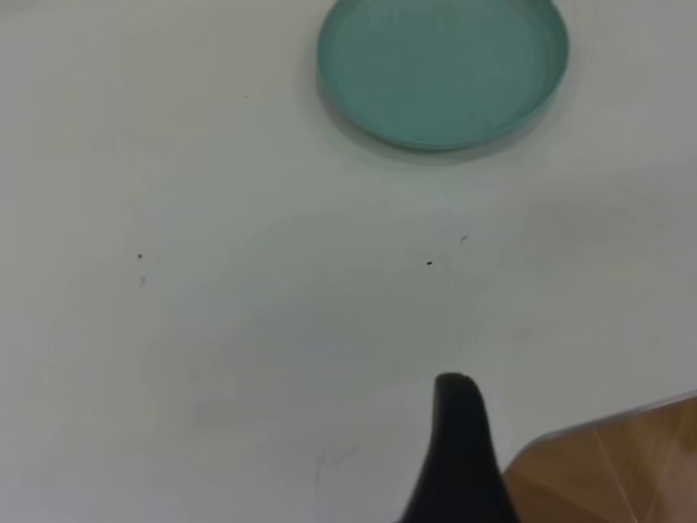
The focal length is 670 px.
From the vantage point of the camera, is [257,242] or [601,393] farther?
[257,242]

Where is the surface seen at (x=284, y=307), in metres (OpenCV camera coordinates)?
(-0.049, 0.027, 0.462)

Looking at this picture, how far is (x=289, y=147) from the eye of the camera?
20.66 inches

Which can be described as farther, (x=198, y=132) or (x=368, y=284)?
(x=198, y=132)

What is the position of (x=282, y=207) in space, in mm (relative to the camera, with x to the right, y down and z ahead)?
(-55, -47, 500)

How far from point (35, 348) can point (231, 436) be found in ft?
0.508

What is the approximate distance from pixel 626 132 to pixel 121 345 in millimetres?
398

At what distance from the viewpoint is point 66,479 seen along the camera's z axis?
1.374 ft

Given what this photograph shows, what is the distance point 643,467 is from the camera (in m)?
1.260

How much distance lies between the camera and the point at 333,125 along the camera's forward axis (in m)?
0.531

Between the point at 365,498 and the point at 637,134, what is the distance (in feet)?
1.087

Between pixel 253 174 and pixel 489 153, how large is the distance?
0.595ft

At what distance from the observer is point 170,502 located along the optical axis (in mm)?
408

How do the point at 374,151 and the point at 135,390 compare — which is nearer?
the point at 135,390

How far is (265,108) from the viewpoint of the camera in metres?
0.544

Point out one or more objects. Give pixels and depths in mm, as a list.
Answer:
- green plate (442,67): 541 mm

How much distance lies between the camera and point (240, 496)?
40.7cm

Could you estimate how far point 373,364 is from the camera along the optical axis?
43.9 cm
